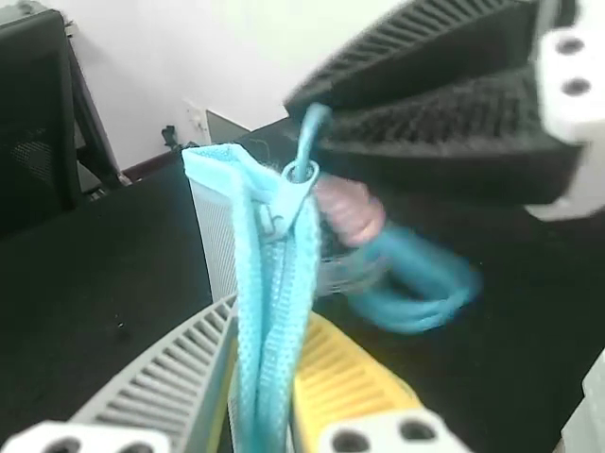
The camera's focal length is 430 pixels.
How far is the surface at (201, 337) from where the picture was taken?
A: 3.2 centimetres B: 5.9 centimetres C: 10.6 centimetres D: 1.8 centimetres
C
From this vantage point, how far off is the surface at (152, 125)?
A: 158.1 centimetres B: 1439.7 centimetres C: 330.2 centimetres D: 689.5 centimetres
A
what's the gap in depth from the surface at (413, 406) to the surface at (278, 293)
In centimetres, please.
2.3 centimetres
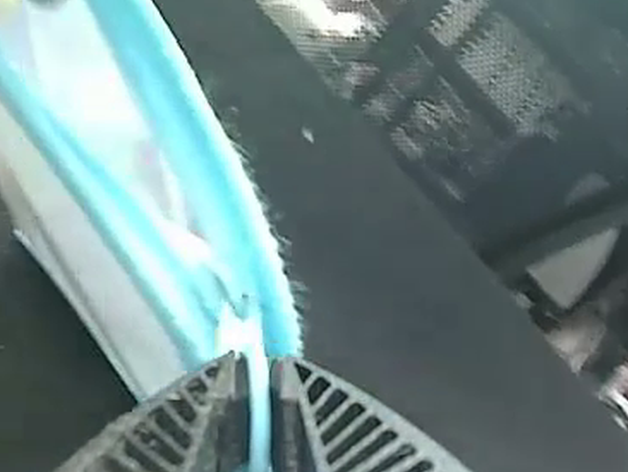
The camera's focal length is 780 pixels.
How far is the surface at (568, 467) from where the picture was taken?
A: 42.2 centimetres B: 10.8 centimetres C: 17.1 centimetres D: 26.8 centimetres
A
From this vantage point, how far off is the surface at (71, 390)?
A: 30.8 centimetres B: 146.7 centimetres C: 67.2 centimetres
A
